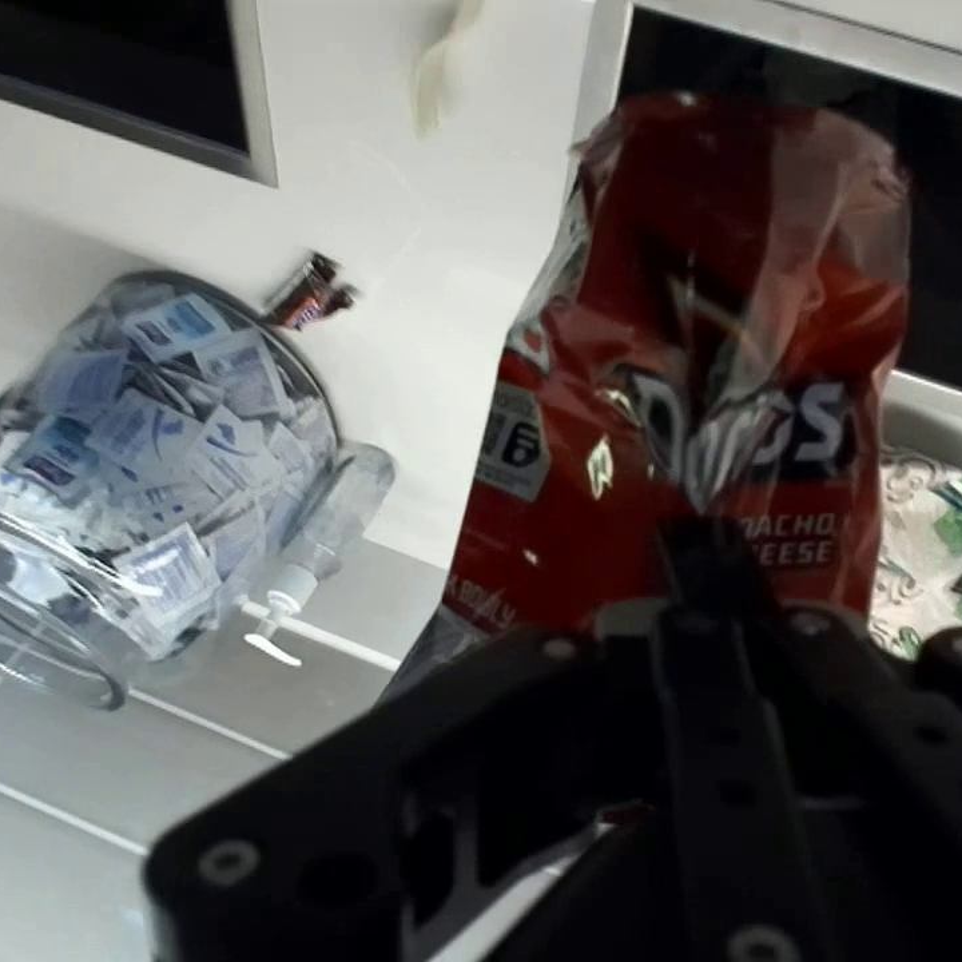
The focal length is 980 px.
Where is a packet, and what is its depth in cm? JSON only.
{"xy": [699, 356], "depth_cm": 15.3}
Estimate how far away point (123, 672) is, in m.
0.652
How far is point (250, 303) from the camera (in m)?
0.702
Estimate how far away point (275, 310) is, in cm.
67.9
